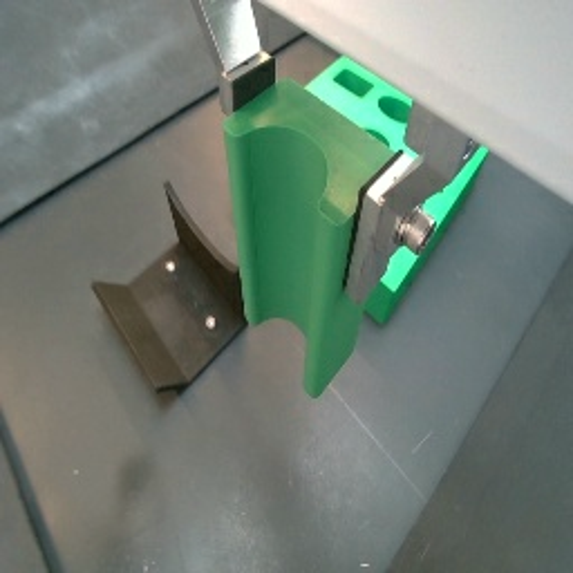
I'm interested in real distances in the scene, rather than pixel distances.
The straight-line distance between the point at column 404, row 280 and the point at column 374, row 533 is 17.5 centimetres.
By my estimate, the point at column 442, row 146 is 9.3 centimetres from the camera.
Looking through the camera, the point at column 72, row 45 is about 46.5 centimetres away.
Seen from the camera, the point at column 415, row 372 lies further off than the point at column 374, row 533 by about 6.3 centimetres.
As the crow flies, the point at column 57, row 339 to the point at column 186, row 406 is 15.5 centimetres.
